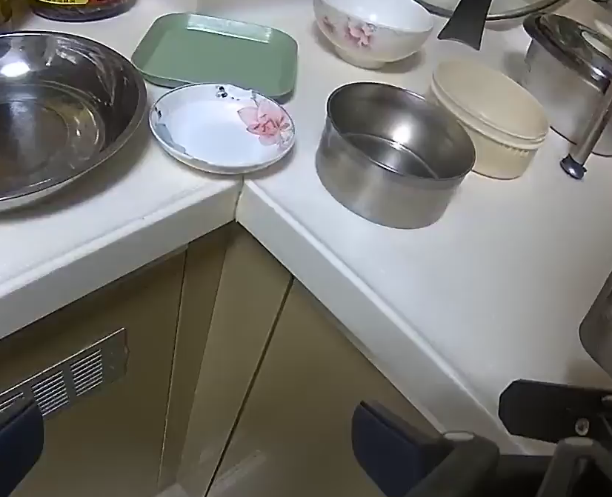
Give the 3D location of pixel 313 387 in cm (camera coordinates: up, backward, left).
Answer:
(-11.6, -45.7, -0.8)

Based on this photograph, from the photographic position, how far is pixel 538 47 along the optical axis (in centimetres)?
53.5

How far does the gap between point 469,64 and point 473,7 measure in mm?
180

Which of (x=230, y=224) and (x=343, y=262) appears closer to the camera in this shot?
(x=343, y=262)

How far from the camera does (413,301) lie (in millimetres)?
336

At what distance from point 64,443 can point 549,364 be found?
0.448m

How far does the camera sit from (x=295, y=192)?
375 mm

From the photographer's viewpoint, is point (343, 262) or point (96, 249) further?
point (343, 262)

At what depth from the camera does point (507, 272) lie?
380 mm

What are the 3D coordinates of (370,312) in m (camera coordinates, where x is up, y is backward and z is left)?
(-0.038, -0.332, -0.039)

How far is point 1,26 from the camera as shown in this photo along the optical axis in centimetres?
42.2

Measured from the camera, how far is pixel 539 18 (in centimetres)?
55.5

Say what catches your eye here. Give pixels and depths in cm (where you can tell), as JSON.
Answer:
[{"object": "cream bowl", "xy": [488, 118]}, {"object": "green square plate", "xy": [218, 52], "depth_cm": 48.6}, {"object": "small flowered saucer", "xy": [224, 127], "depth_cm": 40.5}, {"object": "deep steel bowl", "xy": [394, 164]}, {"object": "white flowered bowl", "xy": [370, 20]}]

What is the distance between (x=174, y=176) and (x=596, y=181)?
1.394 ft

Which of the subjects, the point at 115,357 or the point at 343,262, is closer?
the point at 343,262

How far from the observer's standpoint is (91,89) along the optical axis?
0.376m

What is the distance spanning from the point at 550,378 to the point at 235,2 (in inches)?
17.98

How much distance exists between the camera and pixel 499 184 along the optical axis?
17.87 inches
